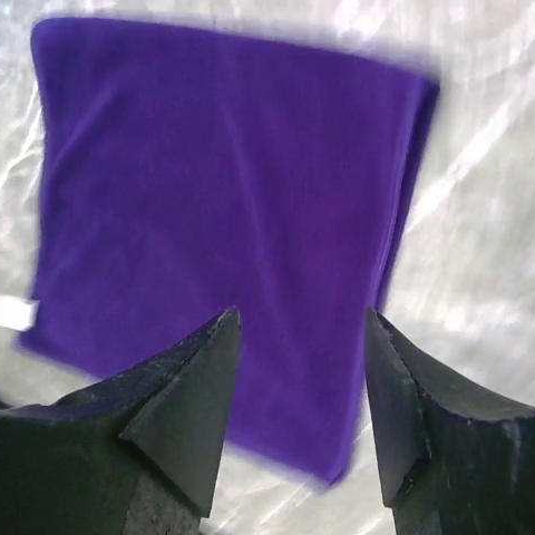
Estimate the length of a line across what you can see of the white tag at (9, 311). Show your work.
Real size ≈ 2.9 cm
Endpoints: (6, 327), (13, 296)
Size in pixels = √((13 - 6)² + (327 - 296)²) = 32 px
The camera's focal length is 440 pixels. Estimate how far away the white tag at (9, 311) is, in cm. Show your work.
Distance = focal length · real size / size in pixels = 440 · 2.9 / 32 = 39.9 cm
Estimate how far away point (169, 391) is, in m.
0.08
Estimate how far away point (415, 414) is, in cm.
7.0
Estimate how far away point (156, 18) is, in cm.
31.0
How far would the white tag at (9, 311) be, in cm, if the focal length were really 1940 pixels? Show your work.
Distance = focal length · real size / size in pixels = 1940 · 2.9 / 32 = 175.8 cm
